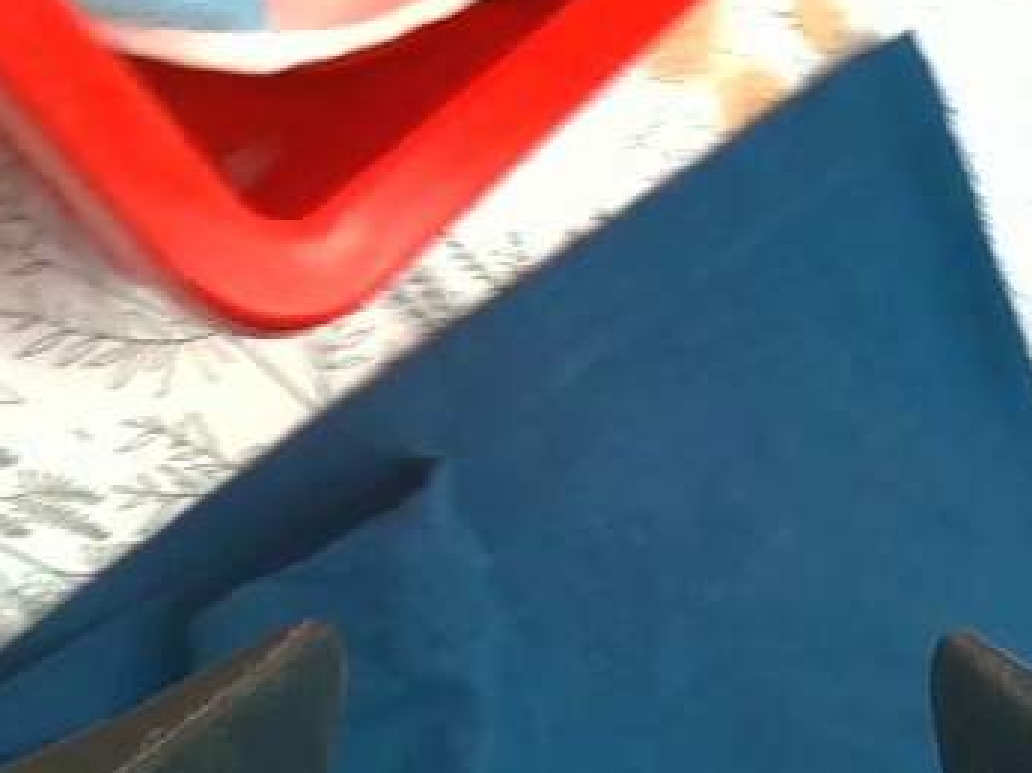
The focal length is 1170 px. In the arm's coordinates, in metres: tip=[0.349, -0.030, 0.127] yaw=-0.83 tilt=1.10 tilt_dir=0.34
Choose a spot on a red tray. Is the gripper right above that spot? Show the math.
Red tray: at (304, 269)
Going straight down, the gripper lands at: (385, 644)
Offset right in the image ≈ -0.033 m
Offset up in the image ≈ 0.051 m
Image right, in the arm's axes = (cos(yaw), sin(yaw)) = (cos(-0.83), sin(-0.83)) = (0.675, -0.738)
Image up, in the arm's axes = (-sin(yaw), cos(yaw)) = (0.738, 0.675)
Move = offset right · image right + offset up · image up = -0.033 · (0.675, -0.738) + 0.051 · (0.738, 0.675) = (0.015, 0.059) m
Target = tip + move = (0.349, -0.030) + (0.015, 0.059) = (0.364, 0.029) m
Distance to move = √(0.015² + 0.059²) = 0.061 m
Lined up (within 0.02 m)? 0.061 ≥ 0.02, so no
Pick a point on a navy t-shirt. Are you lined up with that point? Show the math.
Navy t-shirt: at (721, 536)
Going straight down, the gripper lands at: (385, 644)
Offset right in the image ≈ 0.102 m
Offset up in the image ≈ 0.024 m
Image right, in the arm's axes = (cos(yaw), sin(yaw)) = (cos(-0.83), sin(-0.83)) = (0.675, -0.738)
Image up, in the arm's axes = (-sin(yaw), cos(yaw)) = (0.738, 0.675)
Move = offset right · image right + offset up · image up = 0.102 · (0.675, -0.738) + 0.024 · (0.738, 0.675) = (0.087, -0.059) m
Target = tip + move = (0.349, -0.030) + (0.087, -0.059) = (0.436, -0.089) m
Distance to move = √(0.087² + (-0.059)²) = 0.105 m
Lined up (within 0.02 m)? 0.105 ≥ 0.02, so no
